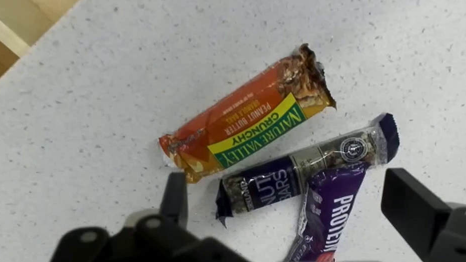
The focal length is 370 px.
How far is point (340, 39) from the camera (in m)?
0.253
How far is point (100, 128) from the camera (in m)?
0.256
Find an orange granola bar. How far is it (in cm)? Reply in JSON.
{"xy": [246, 117], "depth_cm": 24.1}
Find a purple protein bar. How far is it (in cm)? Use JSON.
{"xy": [333, 207], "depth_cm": 27.4}
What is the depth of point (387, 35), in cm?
25.6
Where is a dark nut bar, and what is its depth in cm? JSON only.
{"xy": [309, 161], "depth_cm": 28.0}
